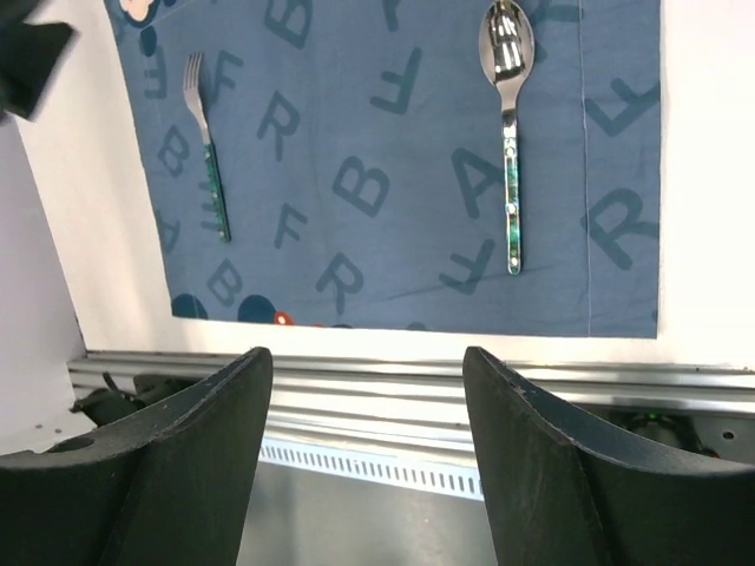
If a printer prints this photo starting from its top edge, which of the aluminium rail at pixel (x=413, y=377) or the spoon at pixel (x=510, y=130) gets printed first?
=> the spoon
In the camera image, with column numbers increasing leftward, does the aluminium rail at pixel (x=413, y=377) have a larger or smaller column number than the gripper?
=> smaller
